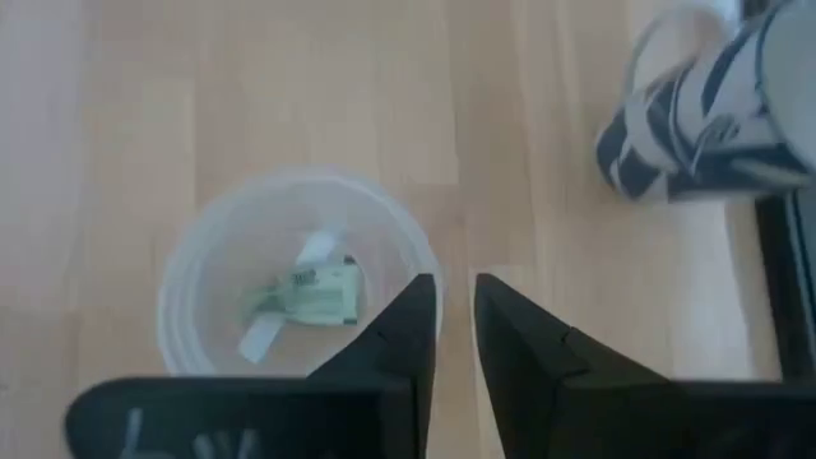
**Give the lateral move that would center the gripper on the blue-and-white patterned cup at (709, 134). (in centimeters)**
13.0 cm to the right.

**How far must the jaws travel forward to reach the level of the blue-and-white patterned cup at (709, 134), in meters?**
0.099 m.

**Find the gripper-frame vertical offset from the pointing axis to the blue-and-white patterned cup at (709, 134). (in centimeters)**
3.0 cm up.

